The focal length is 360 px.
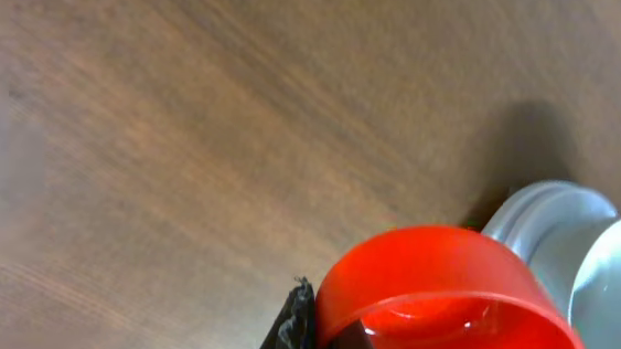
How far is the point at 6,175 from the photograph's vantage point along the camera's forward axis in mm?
205

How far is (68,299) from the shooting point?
21.9 centimetres

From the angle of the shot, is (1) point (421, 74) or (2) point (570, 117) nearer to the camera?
(1) point (421, 74)

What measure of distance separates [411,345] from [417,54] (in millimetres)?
228

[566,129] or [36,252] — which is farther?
[566,129]

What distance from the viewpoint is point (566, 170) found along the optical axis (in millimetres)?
333

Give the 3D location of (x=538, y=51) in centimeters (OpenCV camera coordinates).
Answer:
(20.6, -11.1, 31.2)

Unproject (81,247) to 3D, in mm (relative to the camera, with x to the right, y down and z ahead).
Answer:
(-137, 44, 219)

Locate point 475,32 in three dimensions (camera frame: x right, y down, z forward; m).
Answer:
(0.137, -0.117, 0.290)

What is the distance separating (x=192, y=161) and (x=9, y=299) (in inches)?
5.02

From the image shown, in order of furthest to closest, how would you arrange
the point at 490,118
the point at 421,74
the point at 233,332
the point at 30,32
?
the point at 490,118 → the point at 421,74 → the point at 233,332 → the point at 30,32

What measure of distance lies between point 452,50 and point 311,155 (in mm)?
146

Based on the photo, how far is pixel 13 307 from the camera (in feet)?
0.693

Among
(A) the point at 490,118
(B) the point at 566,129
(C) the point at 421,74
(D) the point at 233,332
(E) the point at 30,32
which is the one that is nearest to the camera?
(E) the point at 30,32

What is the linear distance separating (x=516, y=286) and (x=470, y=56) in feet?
0.865

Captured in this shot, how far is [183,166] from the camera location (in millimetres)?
232

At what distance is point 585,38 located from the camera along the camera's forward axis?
32.8 centimetres

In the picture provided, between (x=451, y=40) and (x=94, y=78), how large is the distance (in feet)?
0.837

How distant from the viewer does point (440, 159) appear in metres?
0.289

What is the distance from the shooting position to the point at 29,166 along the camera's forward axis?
0.683ft

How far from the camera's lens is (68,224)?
216 mm

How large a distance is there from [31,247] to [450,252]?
0.769ft

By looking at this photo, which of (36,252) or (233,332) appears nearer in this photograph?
(36,252)
